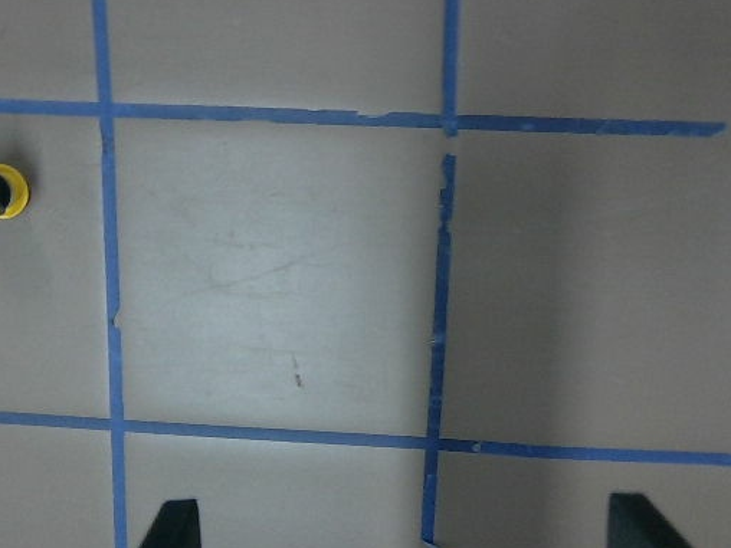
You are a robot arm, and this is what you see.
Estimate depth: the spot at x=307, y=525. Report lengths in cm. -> 52.4cm or so.
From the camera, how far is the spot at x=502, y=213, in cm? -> Looks like 47.2cm.
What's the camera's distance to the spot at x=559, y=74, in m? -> Its depth is about 0.453m.
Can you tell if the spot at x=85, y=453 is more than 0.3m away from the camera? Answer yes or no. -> yes
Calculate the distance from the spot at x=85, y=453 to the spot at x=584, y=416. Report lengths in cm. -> It's about 38.3cm.
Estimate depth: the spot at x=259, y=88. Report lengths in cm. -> The camera is 45.8cm from the spot at x=259, y=88.
